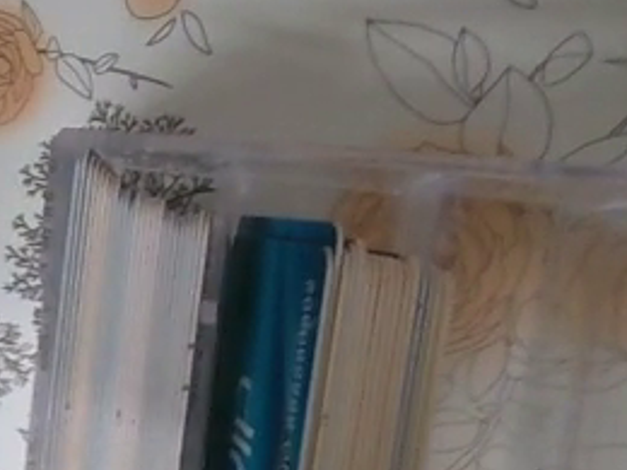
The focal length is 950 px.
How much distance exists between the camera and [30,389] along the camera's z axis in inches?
7.97

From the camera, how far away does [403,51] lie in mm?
183

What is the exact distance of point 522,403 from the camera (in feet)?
0.575

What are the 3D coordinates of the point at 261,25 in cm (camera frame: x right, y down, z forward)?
(-1.1, -4.1, 19.1)

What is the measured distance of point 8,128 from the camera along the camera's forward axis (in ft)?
0.677

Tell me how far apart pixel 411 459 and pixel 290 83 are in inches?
2.97

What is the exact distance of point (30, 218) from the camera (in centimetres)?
20.4

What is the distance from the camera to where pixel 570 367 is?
0.568ft

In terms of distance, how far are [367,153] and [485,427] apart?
2.19 inches

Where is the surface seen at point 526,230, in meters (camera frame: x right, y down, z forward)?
(0.037, 0.000, 0.176)

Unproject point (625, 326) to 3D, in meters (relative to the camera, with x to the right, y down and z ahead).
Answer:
(0.053, 0.016, 0.171)

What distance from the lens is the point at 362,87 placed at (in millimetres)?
185

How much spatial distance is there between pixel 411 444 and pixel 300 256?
42mm

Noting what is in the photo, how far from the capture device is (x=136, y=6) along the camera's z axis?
0.199 m

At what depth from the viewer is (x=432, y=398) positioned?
0.172 m
